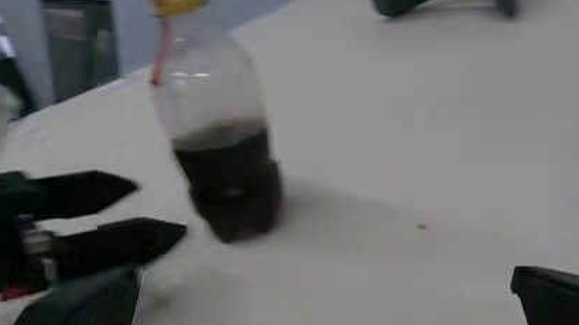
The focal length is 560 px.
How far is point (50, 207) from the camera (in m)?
0.313
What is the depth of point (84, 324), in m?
0.075
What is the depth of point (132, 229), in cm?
28.8
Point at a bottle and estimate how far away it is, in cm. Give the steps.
Location: (215, 134)
Edge pixels: (161, 120), (260, 87)
Size in the image = √((260 - 161)² + (120 - 87)²) = 104 px
True size ≈ 5.9 cm
Distance = focal length · true size / size in the image = 560 · 5.9 / 104 = 31.8 cm
